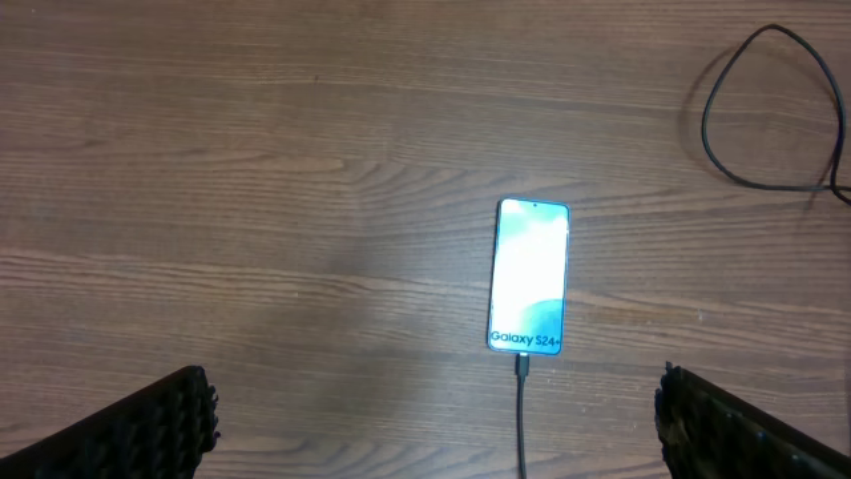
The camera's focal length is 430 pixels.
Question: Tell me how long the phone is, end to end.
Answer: 0.157 m

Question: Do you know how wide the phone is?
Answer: 0.076 m

